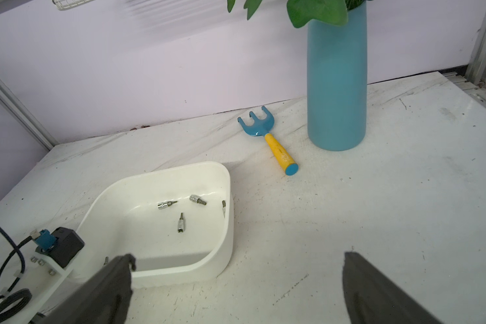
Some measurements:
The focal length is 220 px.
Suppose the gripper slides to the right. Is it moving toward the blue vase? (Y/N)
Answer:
Y
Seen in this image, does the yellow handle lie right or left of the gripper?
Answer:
Right
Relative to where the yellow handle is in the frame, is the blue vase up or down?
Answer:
Up
